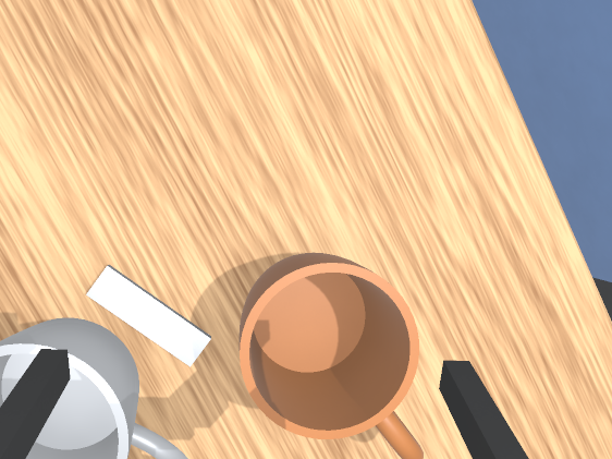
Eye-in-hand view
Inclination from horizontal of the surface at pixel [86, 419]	0 deg
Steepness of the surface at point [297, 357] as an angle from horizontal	0 deg
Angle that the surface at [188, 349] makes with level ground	0 deg
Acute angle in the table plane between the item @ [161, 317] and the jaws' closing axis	35 deg
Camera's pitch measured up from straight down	9 deg
